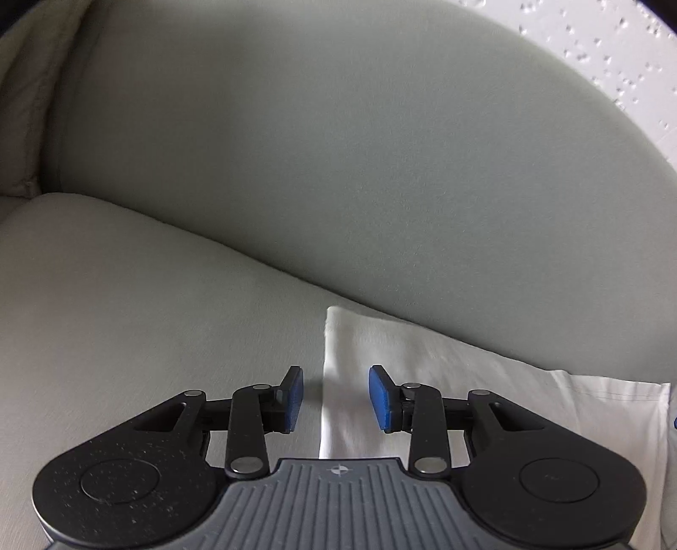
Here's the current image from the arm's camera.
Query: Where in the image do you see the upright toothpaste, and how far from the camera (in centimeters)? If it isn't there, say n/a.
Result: n/a
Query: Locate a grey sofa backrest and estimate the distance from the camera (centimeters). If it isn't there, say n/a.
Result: column 339, row 148, 21.8 cm
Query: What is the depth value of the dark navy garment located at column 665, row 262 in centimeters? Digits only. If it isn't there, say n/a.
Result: n/a
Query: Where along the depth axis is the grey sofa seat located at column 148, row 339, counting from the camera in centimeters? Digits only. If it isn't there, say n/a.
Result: 16.4
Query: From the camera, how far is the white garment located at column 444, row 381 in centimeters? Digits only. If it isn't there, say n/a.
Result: 18.5
